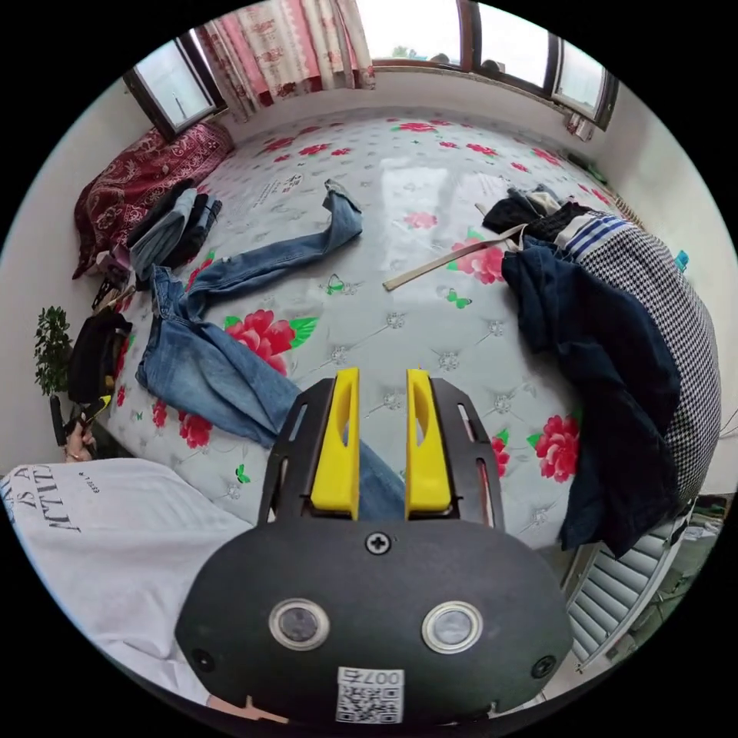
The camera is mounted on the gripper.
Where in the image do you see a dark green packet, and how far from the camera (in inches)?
not in this picture
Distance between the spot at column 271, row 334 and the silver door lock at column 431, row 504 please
silver door lock not found
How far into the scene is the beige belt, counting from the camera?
about 16.7 inches
